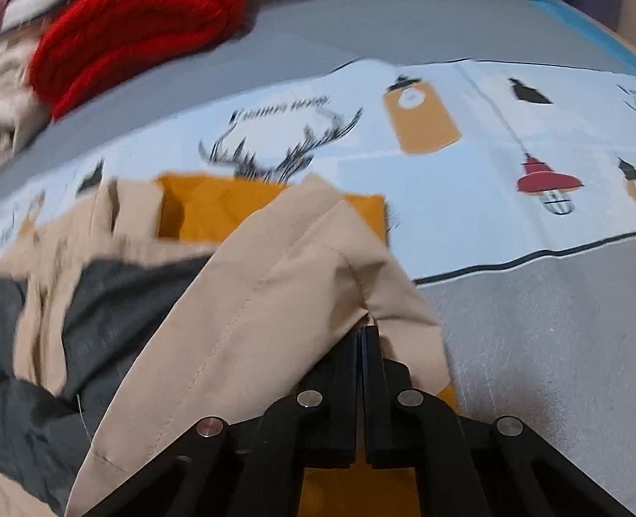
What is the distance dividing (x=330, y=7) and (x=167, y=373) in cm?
79.2

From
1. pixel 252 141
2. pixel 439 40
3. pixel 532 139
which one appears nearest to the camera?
pixel 532 139

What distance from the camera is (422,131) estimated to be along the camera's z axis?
284 millimetres

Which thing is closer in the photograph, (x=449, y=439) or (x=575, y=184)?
(x=449, y=439)

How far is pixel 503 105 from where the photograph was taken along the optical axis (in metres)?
0.291

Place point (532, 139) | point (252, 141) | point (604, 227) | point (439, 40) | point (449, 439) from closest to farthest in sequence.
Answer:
1. point (449, 439)
2. point (604, 227)
3. point (532, 139)
4. point (252, 141)
5. point (439, 40)

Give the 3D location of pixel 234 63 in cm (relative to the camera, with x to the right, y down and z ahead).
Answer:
(-15.3, -33.2, 47.5)

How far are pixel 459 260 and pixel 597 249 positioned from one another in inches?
4.79

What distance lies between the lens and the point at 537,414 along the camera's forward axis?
141 millimetres

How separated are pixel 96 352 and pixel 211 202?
0.158m

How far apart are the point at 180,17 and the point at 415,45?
46.1cm

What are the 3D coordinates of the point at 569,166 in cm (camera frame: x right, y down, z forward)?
(23.6, -8.7, 23.0)

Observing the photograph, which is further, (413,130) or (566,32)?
(566,32)

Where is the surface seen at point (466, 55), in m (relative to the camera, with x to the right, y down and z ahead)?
(0.207, -0.297, 0.368)

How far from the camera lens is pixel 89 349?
0.534ft

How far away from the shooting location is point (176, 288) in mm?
176

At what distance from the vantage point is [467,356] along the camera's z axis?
6.77 inches

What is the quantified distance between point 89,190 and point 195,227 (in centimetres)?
25.2

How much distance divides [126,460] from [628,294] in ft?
1.055

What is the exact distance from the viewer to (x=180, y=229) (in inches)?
10.42

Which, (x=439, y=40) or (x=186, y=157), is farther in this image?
(x=439, y=40)

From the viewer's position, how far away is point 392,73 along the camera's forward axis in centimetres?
34.8

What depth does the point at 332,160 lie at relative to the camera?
0.287m
